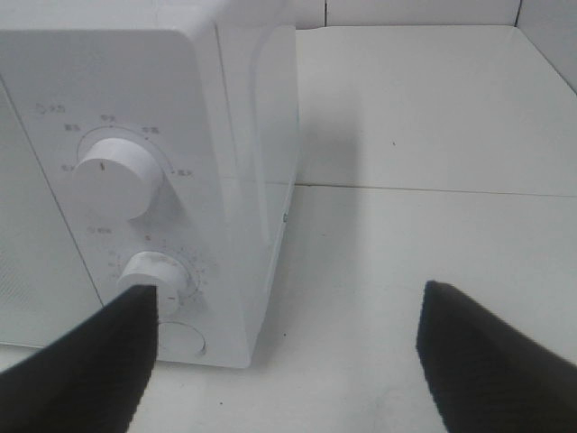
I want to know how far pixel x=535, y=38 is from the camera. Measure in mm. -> Somewhere near 816 mm.
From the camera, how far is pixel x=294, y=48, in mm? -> I'd estimate 445 mm.
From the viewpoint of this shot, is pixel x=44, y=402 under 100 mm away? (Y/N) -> Y
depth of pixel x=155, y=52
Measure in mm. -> It's 186 mm away.
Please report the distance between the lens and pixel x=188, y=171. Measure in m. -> Depth: 0.218 m.
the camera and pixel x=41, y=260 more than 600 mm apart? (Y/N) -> N
